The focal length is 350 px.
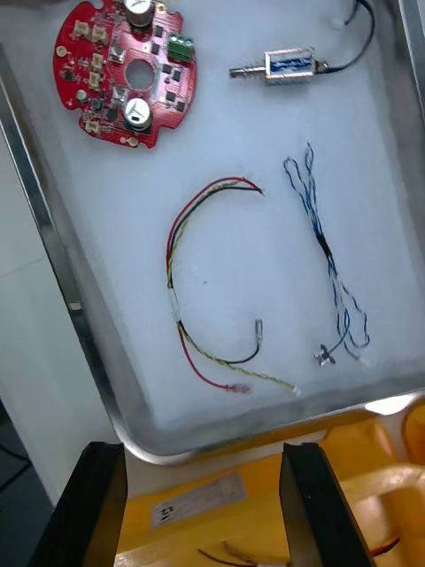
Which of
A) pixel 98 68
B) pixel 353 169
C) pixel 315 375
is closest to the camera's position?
pixel 98 68

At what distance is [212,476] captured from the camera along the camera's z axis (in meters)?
0.279

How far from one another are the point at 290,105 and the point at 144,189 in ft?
0.370

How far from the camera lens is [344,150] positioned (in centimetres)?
23.5

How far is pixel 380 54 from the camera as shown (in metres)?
0.224

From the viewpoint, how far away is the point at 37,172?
22.3 centimetres

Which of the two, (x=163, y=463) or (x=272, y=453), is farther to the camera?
(x=272, y=453)

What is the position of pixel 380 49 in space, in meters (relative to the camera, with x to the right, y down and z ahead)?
(0.113, -0.151, 0.224)

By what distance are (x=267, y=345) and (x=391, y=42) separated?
8.43 inches

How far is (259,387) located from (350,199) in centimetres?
15.0

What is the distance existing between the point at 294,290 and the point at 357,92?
0.452ft

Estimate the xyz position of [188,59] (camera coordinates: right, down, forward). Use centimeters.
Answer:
(-1.1, -14.4, 22.3)

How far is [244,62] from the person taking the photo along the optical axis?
0.747ft

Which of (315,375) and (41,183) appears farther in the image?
(315,375)

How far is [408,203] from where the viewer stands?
0.786ft

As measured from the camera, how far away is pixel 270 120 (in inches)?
9.17

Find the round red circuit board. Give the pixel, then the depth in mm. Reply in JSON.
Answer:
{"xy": [124, 72], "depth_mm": 223}

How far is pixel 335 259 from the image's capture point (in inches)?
9.71
